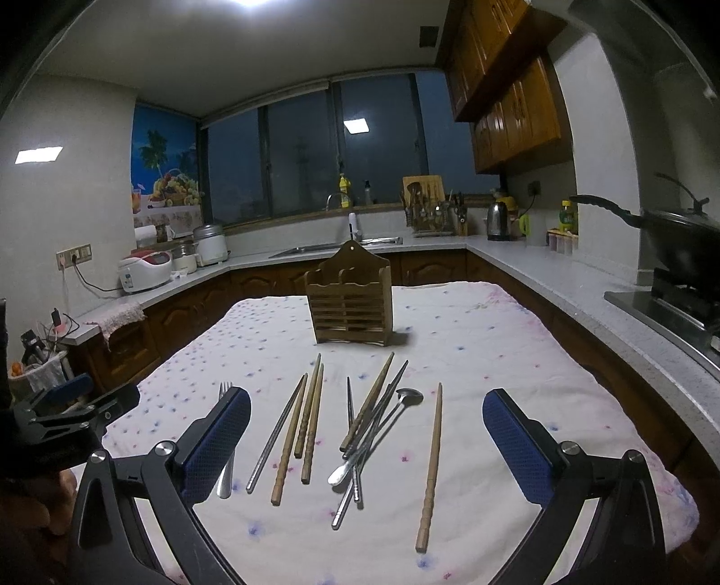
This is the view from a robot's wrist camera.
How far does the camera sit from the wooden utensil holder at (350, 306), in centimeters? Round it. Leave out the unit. 50
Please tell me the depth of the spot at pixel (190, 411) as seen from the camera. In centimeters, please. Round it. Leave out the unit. 33
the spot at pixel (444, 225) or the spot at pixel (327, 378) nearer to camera spot at pixel (327, 378)
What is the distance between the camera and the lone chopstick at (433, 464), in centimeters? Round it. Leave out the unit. 24
